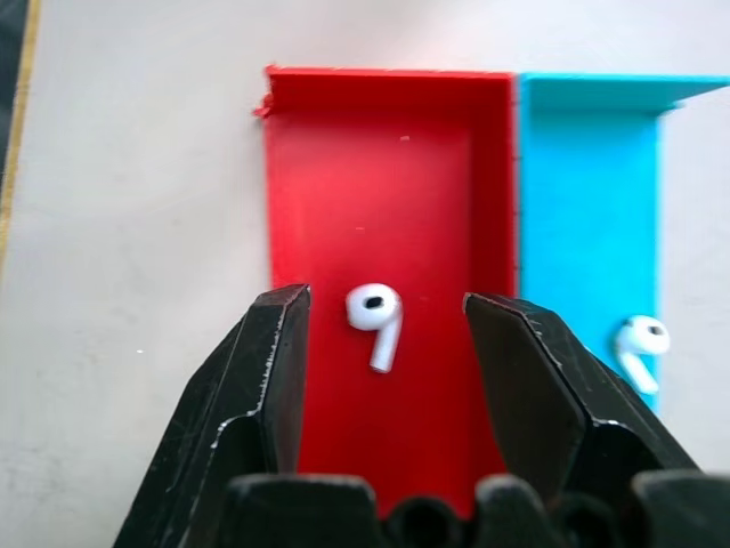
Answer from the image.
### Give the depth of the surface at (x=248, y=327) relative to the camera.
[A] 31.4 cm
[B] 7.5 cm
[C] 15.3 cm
B

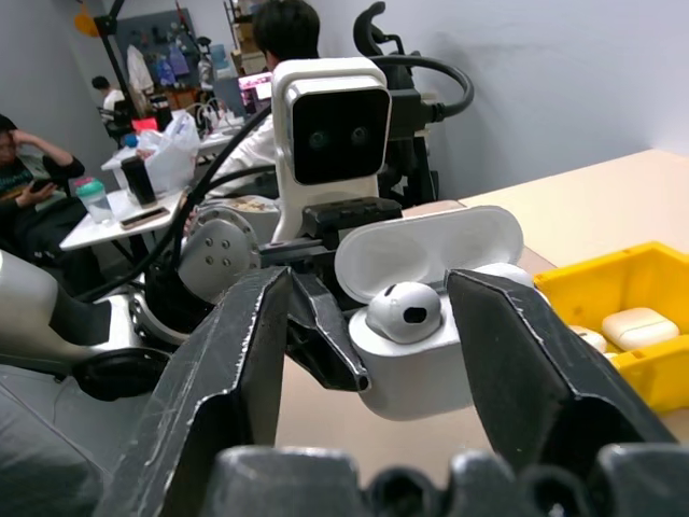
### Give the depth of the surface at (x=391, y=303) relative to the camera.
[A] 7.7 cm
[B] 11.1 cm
B

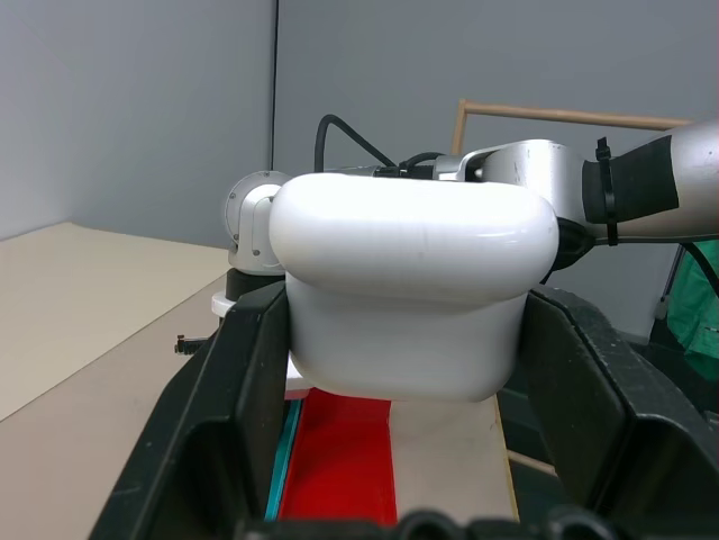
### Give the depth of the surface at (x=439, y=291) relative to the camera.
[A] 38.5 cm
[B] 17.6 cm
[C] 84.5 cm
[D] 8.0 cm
D

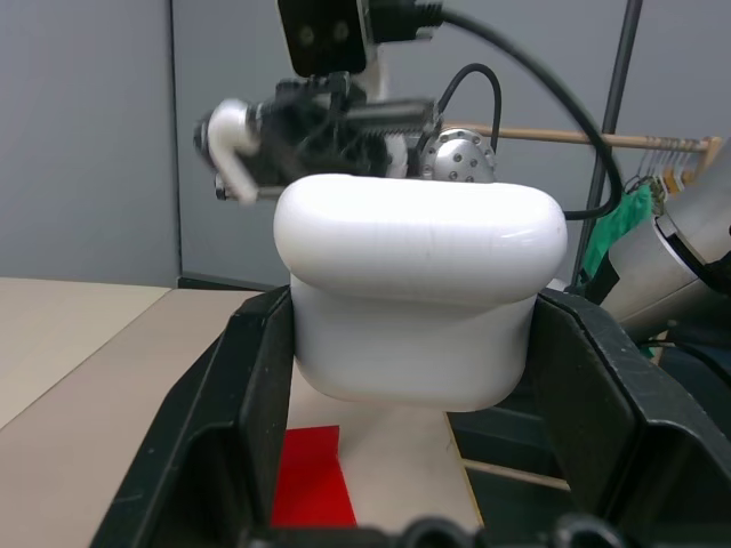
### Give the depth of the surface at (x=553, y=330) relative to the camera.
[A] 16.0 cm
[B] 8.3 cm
B

